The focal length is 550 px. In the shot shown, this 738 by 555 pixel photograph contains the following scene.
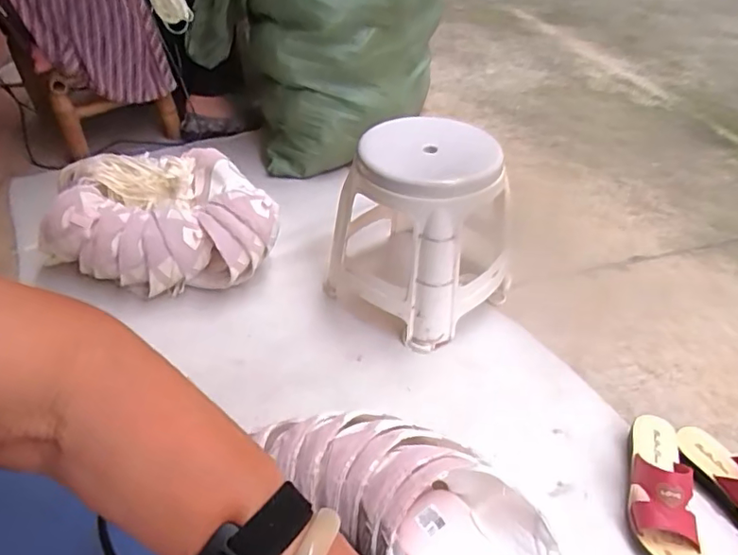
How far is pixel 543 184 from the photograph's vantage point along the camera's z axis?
1443 mm

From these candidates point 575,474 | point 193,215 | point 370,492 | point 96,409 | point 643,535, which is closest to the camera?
point 96,409

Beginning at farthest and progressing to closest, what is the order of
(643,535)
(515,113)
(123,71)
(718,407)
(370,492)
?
(515,113), (123,71), (718,407), (643,535), (370,492)

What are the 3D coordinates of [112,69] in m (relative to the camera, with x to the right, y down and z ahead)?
(-0.593, -0.482, 1.317)

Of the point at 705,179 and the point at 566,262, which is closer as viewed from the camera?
the point at 566,262

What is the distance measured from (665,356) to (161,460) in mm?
952

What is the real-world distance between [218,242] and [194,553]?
32.10 inches

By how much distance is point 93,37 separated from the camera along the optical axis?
1267mm

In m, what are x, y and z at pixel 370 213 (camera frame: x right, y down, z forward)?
(0.005, -0.132, 1.146)

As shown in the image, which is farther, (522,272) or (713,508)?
(522,272)

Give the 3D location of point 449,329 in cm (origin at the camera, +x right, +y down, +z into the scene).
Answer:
(14.5, 9.4, 99.1)

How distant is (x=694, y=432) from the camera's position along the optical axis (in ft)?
2.626

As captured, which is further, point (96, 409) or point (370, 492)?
point (370, 492)

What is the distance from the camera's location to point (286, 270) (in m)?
1.158

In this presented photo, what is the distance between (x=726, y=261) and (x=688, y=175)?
0.374 meters

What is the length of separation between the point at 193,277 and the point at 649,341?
2.797 ft

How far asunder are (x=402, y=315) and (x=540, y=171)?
768mm

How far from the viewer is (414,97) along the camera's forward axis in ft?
4.907

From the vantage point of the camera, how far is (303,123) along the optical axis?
1340 millimetres

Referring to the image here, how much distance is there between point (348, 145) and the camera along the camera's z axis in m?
1.360

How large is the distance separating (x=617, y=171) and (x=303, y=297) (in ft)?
3.050

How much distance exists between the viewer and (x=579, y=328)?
1.021m

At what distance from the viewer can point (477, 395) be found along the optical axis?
91.1cm
